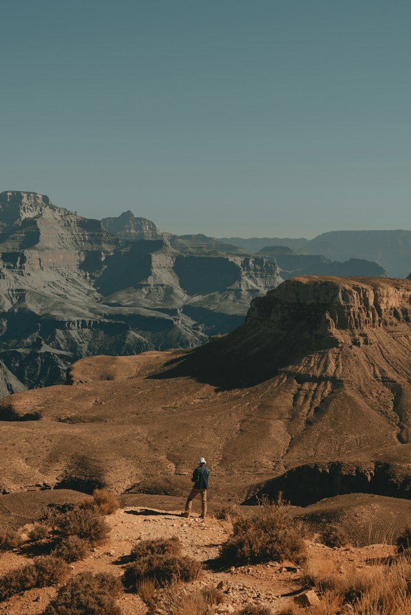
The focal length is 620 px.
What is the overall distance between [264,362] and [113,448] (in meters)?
24.6

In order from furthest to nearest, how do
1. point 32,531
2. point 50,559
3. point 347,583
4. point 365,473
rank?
point 365,473 → point 32,531 → point 50,559 → point 347,583

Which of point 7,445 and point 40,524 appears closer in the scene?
point 40,524

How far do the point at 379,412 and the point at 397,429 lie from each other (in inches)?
131

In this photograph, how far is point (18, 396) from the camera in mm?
68196

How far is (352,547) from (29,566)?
9.07m

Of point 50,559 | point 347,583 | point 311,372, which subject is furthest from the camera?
point 311,372

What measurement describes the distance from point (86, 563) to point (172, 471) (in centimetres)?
3042

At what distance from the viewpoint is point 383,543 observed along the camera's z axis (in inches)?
742

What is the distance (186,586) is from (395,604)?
5.01m

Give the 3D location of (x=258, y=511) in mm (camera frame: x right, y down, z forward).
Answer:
(2179, 8384, 25600)

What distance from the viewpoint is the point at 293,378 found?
63.4 metres

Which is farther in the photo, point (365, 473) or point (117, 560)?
point (365, 473)

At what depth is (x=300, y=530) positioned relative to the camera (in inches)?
702

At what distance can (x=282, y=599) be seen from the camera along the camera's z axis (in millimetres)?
12819

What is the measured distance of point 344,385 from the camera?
201ft

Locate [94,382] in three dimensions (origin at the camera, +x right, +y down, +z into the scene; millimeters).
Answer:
(-13514, 9129, 75150)

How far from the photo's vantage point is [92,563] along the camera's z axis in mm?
15887

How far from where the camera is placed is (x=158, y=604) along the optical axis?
12.6 metres

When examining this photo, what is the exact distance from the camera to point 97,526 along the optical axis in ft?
58.3

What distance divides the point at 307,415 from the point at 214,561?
1696 inches

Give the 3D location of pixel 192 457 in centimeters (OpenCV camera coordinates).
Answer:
(-105, 1170, 4839)

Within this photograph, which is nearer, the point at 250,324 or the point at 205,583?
the point at 205,583
